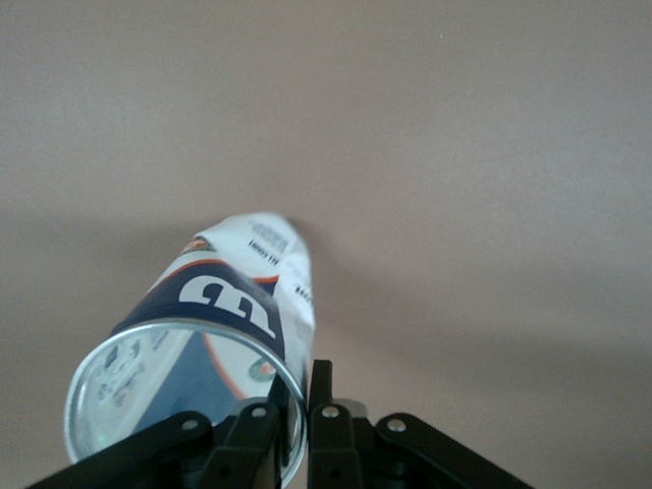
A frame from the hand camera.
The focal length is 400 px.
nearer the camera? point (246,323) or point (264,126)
Point (246,323) is in front.
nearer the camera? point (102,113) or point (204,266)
Point (204,266) is in front.
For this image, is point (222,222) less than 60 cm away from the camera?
Yes
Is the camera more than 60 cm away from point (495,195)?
No
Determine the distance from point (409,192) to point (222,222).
~15.2 cm
